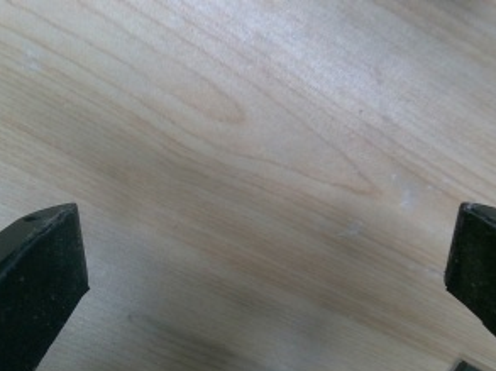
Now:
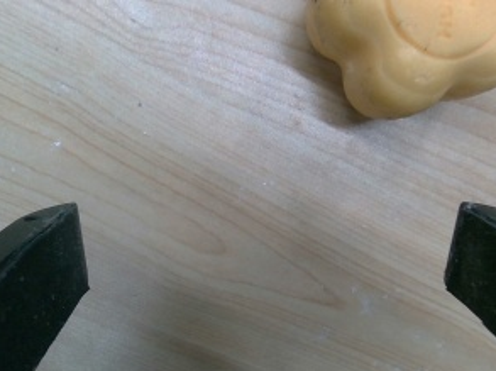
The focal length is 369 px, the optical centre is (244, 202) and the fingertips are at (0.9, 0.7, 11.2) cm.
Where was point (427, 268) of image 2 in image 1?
[480, 156]
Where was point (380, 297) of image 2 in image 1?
[422, 187]
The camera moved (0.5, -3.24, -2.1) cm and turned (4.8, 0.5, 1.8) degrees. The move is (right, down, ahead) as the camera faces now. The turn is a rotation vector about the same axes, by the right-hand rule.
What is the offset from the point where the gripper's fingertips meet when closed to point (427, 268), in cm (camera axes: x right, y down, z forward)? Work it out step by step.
In image 1: (480, 156)
Lens distortion: small
Corrected for the turn = (480, 156) rotated by (-4.8, -0.5, -1.8) degrees = (473, 180)
Disparity in y = 180 − 268 = -88 px
Pixels from centre = 180 − 202 = -22 px
Depth = (focal length × move down − pixels from centre × move ahead) ÷ disparity = (369 × (-3.24) − (-22) × (-2.1)) ÷ (-88) = (-1195.56 − 46.2) ÷ (-88) = -1241.76 ÷ (-88) = 14.1 cm
Right of the camera = (x − centre x) × depth ÷ focal length = (427 − 244) × 14.1 ÷ 369 = 7.0 cm
Down from the camera = (y − centre y) × depth ÷ focal length = (268 − 202) × 14.1 ÷ 369 = 2.5 cm
From the fingertips = (right, down, depth) − fingertips = (7.0, 2.5, 14.1) − (0.9, 0.7, 11.2) = (6.1, 1.8, 2.9) cm
If I closed now, would that point be between the fingertips? no
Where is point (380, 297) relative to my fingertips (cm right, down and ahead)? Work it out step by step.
In image 1: (422, 187)
Lens distortion: small
Corrected for the turn = (422, 187) rotated by (-4.8, -0.5, -1.8) degrees = (418, 212)
Disparity in y = 212 − 297 = -85 px
Pixels from centre = 212 − 202 = 10 px
Depth = (focal length × move down − pixels from centre × move ahead) ÷ disparity = (369 × (-3.24) − 10 × (-2.1)) ÷ (-85) = (-1195.56 − (-21)) ÷ (-85) = -1174.56 ÷ (-85) = 13.8 cm
Right of the camera = (x − centre x) × depth ÷ focal length = (380 − 244) × 13.8 ÷ 369 = 5.1 cm
Down from the camera = (y − centre y) × depth ÷ focal length = (297 − 202) × 13.8 ÷ 369 = 3.6 cm
From the fingertips = (right, down, depth) − fingertips = (5.1, 3.6, 13.8) − (0.9, 0.7, 11.2) = (4.2, 2.9, 2.6) cm
If I closed now, would that point be between the fingertips? no
